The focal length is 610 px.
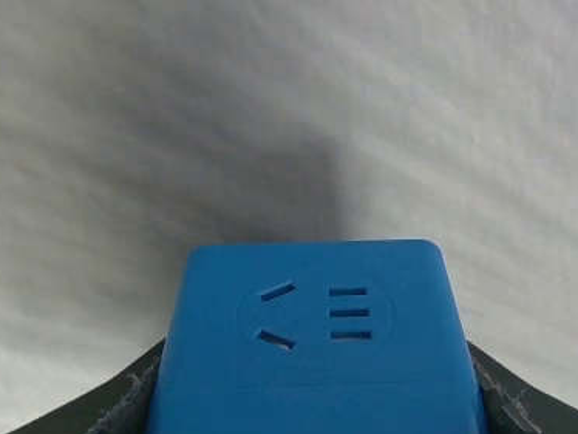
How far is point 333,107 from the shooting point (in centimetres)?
15.5

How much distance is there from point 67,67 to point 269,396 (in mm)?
80

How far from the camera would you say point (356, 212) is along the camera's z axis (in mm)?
170

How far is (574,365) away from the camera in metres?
0.239

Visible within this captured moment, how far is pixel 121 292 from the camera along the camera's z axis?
15.5cm

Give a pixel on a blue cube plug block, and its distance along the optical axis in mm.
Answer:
(312, 425), 98 mm

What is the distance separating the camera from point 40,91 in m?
0.131

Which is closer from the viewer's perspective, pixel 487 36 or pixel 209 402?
pixel 209 402

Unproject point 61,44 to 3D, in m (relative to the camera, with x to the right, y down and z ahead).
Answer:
(-0.046, -0.035, 0.129)

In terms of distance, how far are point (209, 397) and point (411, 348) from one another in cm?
3.8

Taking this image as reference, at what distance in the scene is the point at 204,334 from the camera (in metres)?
0.116

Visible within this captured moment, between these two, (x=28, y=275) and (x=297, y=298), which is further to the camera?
(x=28, y=275)

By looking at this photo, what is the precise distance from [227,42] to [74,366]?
90 mm

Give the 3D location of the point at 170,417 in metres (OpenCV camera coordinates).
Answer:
(-0.020, 0.034, 0.100)

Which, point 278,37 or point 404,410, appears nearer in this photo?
point 404,410

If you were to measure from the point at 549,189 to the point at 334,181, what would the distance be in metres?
0.078

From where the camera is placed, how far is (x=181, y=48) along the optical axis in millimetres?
138

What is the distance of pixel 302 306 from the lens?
120 millimetres
